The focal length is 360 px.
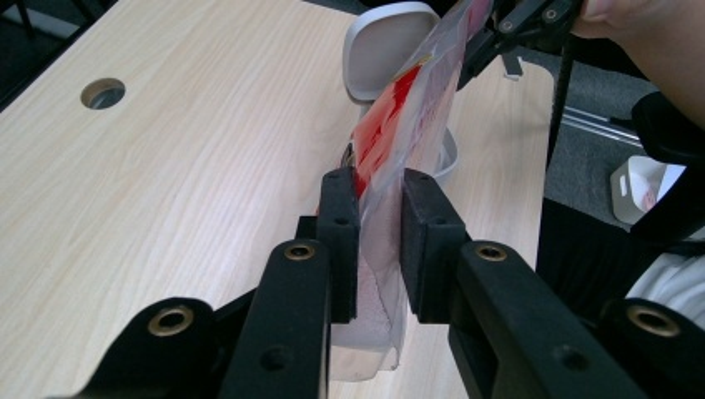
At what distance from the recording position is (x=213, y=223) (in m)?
0.355

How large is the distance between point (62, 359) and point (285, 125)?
295mm

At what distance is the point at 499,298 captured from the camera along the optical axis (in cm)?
6.3

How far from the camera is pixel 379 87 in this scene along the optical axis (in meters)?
0.297

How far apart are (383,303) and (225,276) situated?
26.2 cm

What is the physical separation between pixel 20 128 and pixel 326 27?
378mm

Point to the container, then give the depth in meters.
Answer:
(391, 50), 0.269 meters

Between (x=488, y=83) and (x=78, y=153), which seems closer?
(x=78, y=153)

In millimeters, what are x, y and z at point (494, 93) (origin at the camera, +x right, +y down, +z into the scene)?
(180, -134, 456)

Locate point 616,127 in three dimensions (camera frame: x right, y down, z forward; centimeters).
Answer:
(91.8, -25.2, 124.5)

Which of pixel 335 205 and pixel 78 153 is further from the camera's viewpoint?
pixel 78 153

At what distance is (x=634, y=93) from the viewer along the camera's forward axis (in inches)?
52.83

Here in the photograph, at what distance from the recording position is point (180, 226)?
0.351 metres

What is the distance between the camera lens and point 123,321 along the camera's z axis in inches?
12.16

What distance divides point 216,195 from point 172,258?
7.4 centimetres

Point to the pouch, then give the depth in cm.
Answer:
(391, 167), 10.7 cm

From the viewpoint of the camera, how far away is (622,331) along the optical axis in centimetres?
5.8

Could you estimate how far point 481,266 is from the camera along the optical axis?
72mm

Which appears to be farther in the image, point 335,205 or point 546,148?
point 546,148
